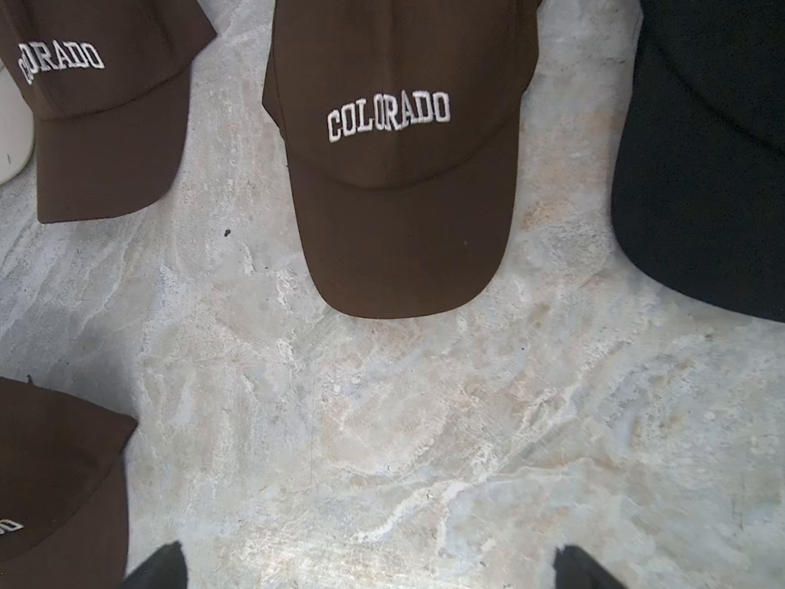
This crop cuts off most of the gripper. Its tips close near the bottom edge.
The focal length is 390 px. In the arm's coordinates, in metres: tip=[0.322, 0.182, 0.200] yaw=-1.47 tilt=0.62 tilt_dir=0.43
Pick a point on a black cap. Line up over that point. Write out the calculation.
Black cap: at (784, 178)
Going straight down, the gripper lands at: (436, 454)
Offset right in the image: about 0.193 m
Offset up in the image: about 0.150 m
Image right, in the arm's axes = (cos(yaw), sin(yaw)) = (cos(-1.47), sin(-1.47)) = (0.101, -0.995)
Image up, in the arm's axes = (-sin(yaw), cos(yaw)) = (0.995, 0.101)
Move = offset right * image right + offset up * image up = 0.193 * (0.101, -0.995) + 0.150 * (0.995, 0.101) = (0.169, -0.177) m
Goal = tip + move = (0.322, 0.182) + (0.169, -0.177) = (0.491, 0.005) m
Distance to move = sqrt(0.169^2 + (-0.177)^2) = 0.245 m
Already lined up (within 0.02 m)? 0.245 >= 0.02, so no
